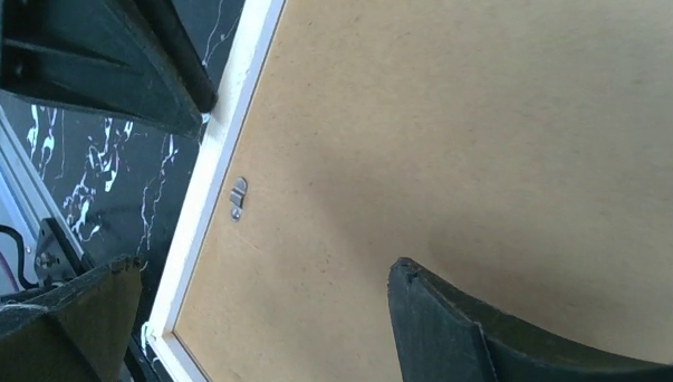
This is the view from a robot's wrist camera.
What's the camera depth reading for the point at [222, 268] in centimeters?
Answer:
24.4
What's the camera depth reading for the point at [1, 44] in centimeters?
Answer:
16.3
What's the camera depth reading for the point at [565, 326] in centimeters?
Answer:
14.8
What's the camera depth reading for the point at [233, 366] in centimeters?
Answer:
24.5
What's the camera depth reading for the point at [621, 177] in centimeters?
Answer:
13.9
